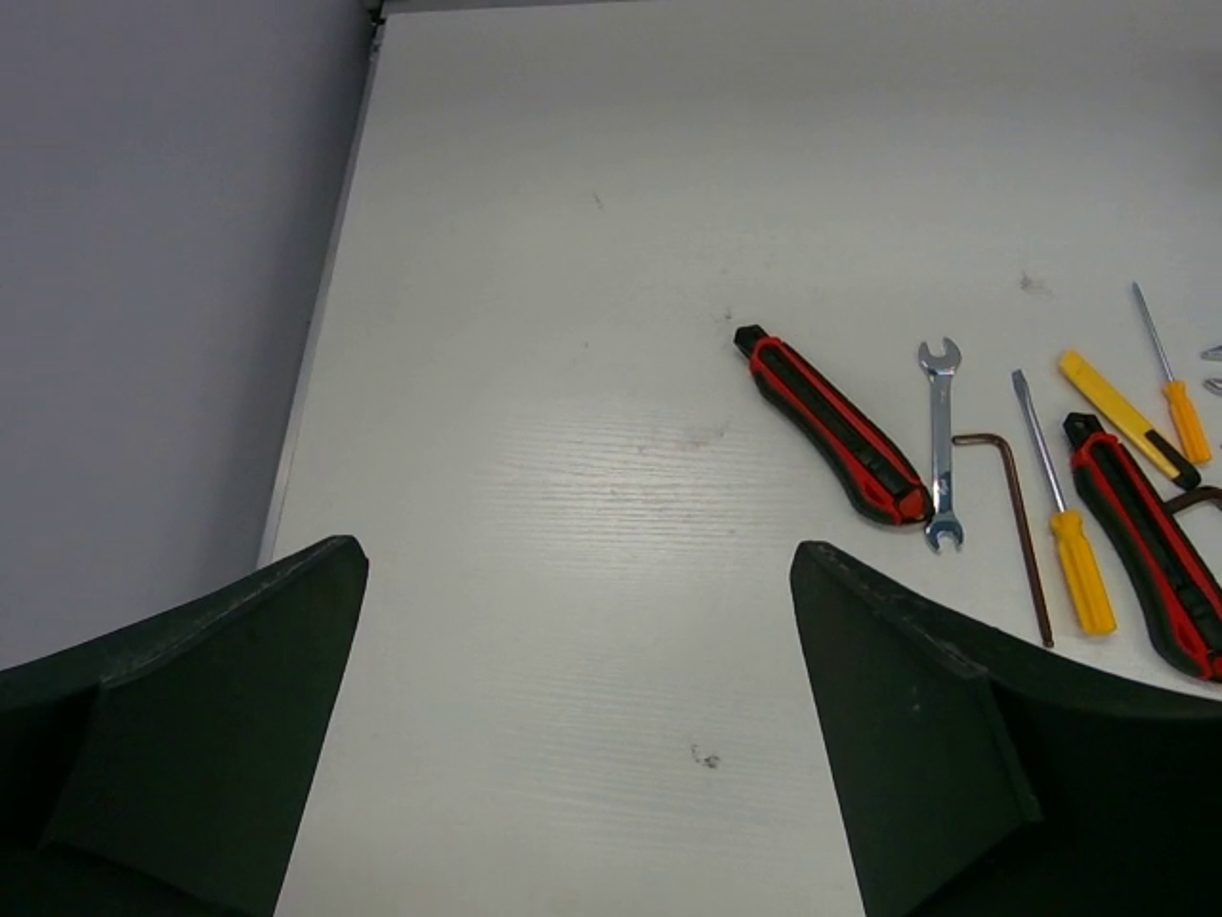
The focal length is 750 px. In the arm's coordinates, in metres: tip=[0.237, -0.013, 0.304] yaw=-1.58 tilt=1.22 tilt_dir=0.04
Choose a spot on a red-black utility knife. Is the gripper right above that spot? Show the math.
Red-black utility knife: at (831, 425)
Spot straight below the gripper: (657, 671)
Gap right in the picture ~ 0.106 m
Gap up in the picture ~ 0.139 m
Picture right, in the arm's axes = (cos(yaw), sin(yaw)) = (cos(-1.58), sin(-1.58)) = (-0.009, -1.000)
Picture up, in the arm's axes = (-sin(yaw), cos(yaw)) = (1.000, -0.009)
Move = gap right * picture right + gap up * picture up = 0.106 * (-0.009, -1.000) + 0.139 * (1.000, -0.009) = (0.138, -0.107) m
New position = tip + move = (0.237, -0.013) + (0.138, -0.107) = (0.375, -0.120) m
Distance to move = sqrt(0.138**2 + (-0.107)**2) = 0.175 m
Lined up (within 0.02 m)? 0.175 >= 0.02, so no
